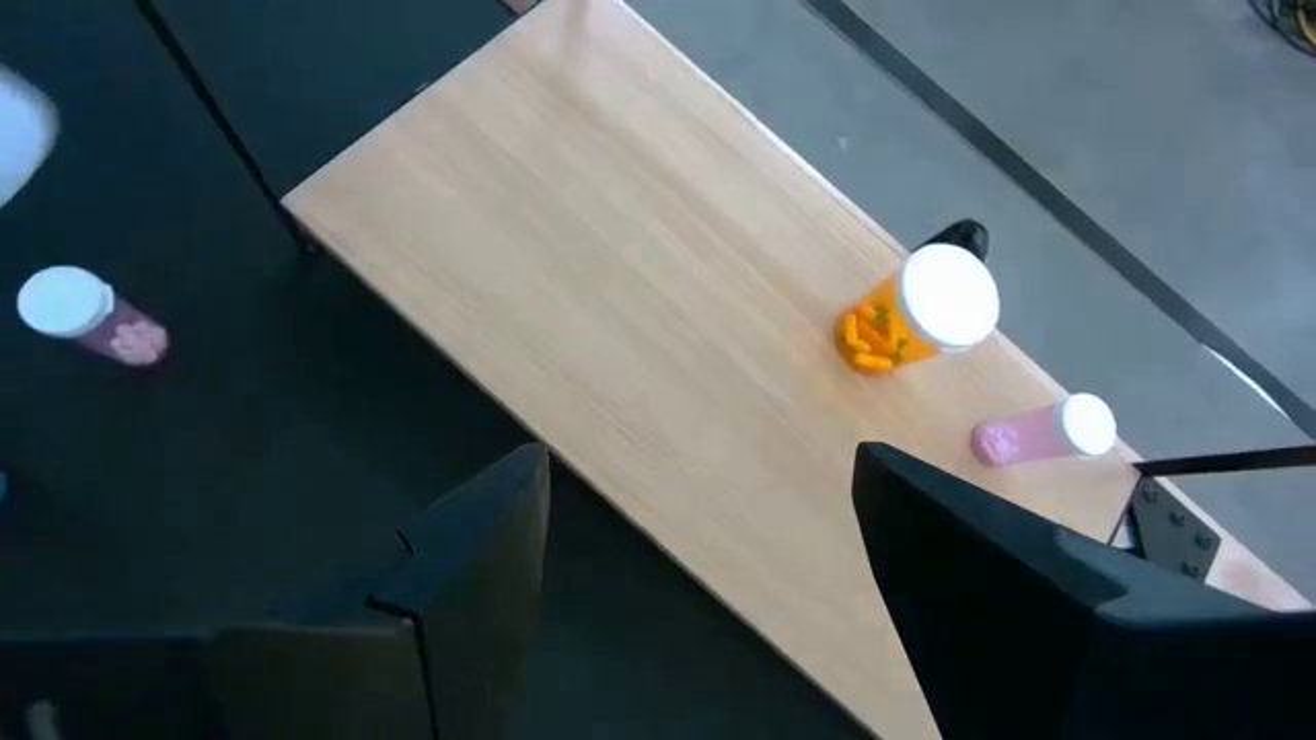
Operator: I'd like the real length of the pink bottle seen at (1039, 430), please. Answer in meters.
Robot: Best guess, 0.063 m.
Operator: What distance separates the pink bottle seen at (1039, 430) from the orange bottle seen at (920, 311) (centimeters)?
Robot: They're about 8.8 cm apart.
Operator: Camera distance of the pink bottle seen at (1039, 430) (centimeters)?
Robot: 30.0 cm from the camera.
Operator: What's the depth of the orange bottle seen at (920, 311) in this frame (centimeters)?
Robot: 27.1 cm, roughly.
